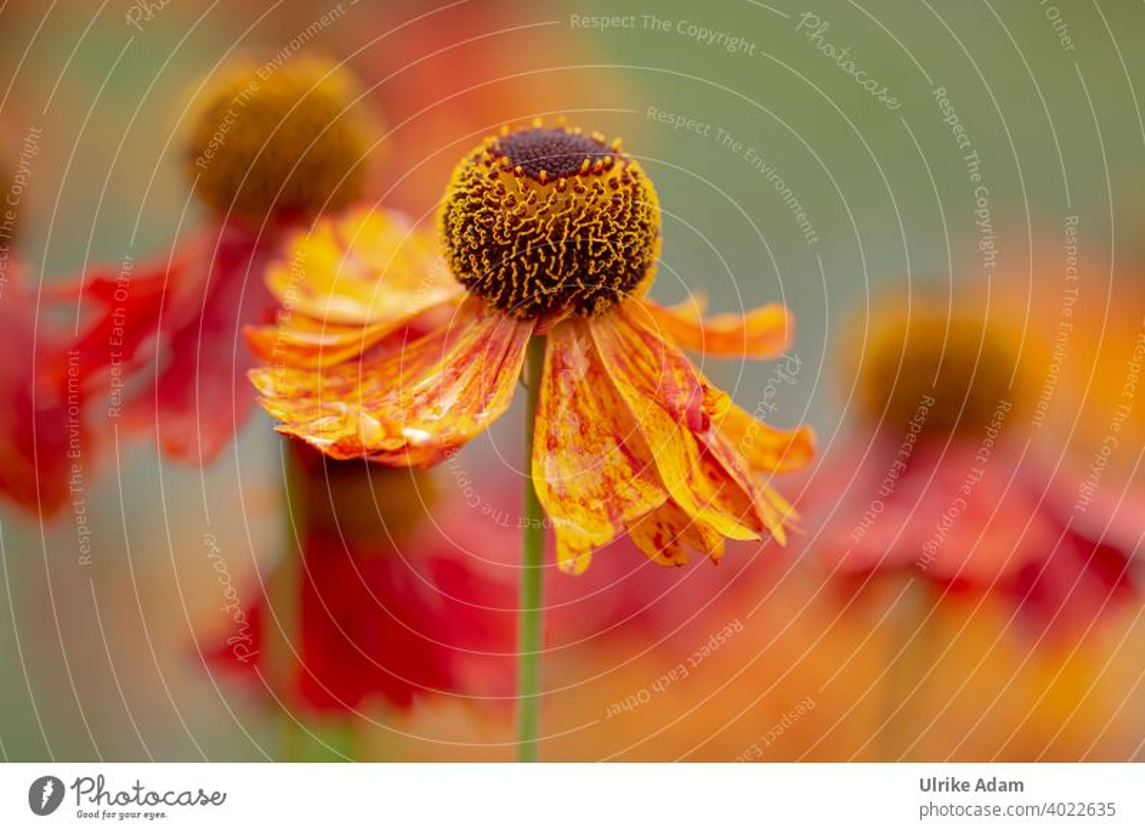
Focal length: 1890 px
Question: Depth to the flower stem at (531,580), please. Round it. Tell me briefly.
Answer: That's 15 cm.

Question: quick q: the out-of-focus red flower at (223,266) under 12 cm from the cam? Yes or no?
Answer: No

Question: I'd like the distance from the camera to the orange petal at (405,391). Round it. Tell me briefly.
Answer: The orange petal at (405,391) sits about 16 cm away.

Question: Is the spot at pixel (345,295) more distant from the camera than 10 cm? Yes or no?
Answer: Yes

